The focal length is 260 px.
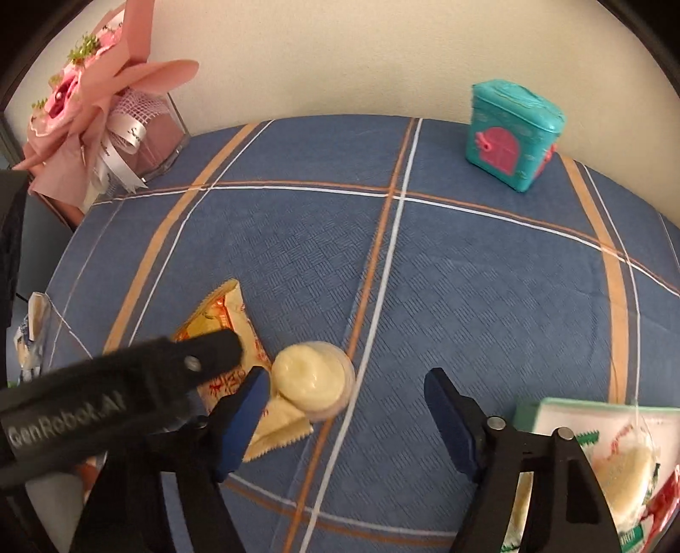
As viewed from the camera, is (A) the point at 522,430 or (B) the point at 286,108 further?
(B) the point at 286,108

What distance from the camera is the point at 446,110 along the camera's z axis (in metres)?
0.256

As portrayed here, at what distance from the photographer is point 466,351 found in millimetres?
140

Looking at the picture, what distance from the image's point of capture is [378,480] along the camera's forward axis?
118 millimetres

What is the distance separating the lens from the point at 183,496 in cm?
4.0

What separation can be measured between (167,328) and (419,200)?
0.741 feet

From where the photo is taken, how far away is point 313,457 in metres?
0.128

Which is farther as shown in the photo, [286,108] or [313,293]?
[286,108]

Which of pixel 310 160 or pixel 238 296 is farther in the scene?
pixel 310 160

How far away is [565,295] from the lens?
0.458 feet

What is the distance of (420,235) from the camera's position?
17.5 centimetres

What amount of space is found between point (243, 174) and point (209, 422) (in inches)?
9.81

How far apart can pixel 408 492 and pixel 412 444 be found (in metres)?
0.030

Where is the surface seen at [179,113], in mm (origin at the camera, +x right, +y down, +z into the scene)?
(-297, -336, 310)

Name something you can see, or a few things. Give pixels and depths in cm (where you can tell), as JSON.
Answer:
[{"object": "teal box", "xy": [516, 132], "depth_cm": 14.2}, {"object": "pink bouquet", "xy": [85, 106]}, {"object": "green-edged snack packet", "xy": [595, 446]}, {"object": "blue checked tablecloth", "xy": [467, 276], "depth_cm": 15.8}]

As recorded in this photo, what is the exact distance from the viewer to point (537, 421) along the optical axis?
91 mm

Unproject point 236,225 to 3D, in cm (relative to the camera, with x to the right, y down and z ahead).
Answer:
(-9.4, -6.4, 20.6)

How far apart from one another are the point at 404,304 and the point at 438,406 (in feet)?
0.249
